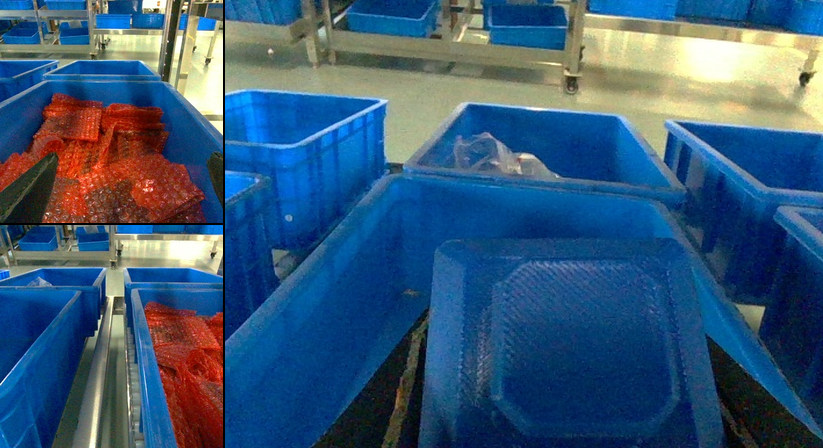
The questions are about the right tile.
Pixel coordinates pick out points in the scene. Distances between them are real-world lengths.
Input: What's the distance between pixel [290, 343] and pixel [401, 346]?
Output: Best guess: 11.0 inches.
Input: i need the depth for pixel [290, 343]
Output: The camera is 12.2 inches from pixel [290, 343].
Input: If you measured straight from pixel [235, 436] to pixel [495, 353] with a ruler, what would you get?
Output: Straight line: 10.3 inches.
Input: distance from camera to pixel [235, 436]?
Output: Roughly 10.0 inches from the viewpoint.
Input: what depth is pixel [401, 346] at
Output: It's roughly 2.9 inches from the lens.
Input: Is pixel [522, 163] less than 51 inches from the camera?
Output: Yes.
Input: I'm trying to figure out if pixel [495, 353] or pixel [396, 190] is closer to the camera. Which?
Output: I'd say pixel [495, 353].
